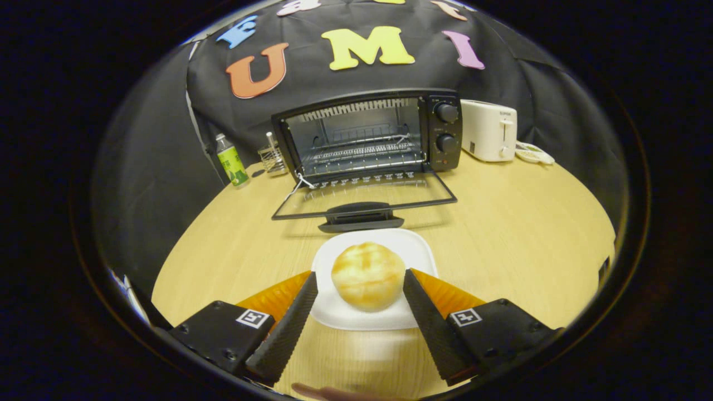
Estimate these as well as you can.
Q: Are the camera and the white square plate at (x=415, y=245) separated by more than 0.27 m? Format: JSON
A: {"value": false}
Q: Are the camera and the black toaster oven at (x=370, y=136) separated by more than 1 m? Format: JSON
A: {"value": false}
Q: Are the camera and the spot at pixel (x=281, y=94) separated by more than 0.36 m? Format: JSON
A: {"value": true}
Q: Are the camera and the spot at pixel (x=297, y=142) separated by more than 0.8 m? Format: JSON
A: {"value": false}
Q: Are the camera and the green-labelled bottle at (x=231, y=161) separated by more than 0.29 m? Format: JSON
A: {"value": true}
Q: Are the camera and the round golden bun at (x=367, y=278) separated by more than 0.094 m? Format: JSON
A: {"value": true}
